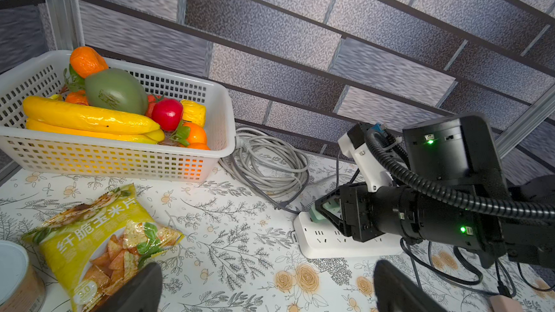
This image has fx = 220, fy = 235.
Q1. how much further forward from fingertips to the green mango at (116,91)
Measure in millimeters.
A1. I'd say 312 mm.

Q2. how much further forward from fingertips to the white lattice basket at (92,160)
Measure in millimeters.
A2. I'd say 222 mm.

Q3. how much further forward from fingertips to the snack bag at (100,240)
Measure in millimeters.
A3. I'd say 122 mm.

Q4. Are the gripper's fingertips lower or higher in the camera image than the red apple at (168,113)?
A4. The gripper's fingertips are lower in the camera image.

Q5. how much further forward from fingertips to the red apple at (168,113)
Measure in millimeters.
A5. I'd say 337 mm.

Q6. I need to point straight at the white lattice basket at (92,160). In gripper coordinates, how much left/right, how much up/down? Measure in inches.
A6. It's 10.2 in left and 3.0 in down in the gripper's frame.

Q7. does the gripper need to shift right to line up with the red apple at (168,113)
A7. No

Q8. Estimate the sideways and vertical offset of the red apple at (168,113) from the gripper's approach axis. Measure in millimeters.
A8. To center the red apple at (168,113) on the tool axis, the gripper moves 185 mm left and 46 mm down.

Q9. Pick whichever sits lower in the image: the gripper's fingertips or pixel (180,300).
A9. In the image, pixel (180,300) appears lower than the gripper's fingertips.

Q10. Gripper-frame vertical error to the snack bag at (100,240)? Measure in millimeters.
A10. The up/down move of the end effector in its own frame that lines it up with the snack bag at (100,240) is 122 mm down.

